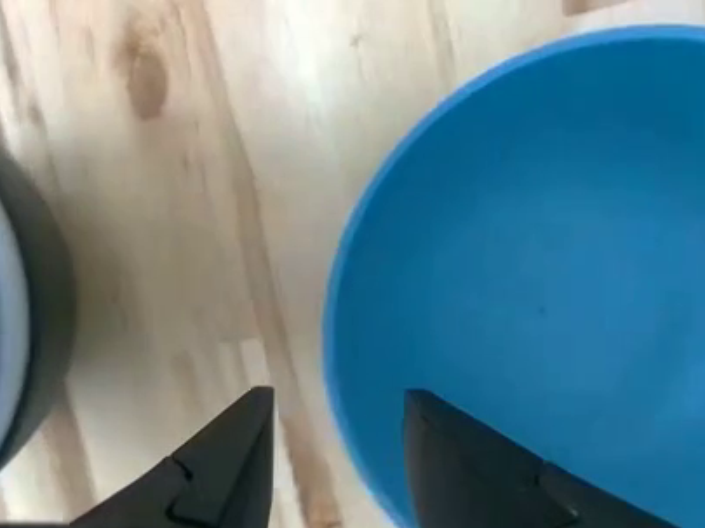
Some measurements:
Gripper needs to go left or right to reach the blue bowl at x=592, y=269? right
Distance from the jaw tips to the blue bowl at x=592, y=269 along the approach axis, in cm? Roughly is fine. 10 cm
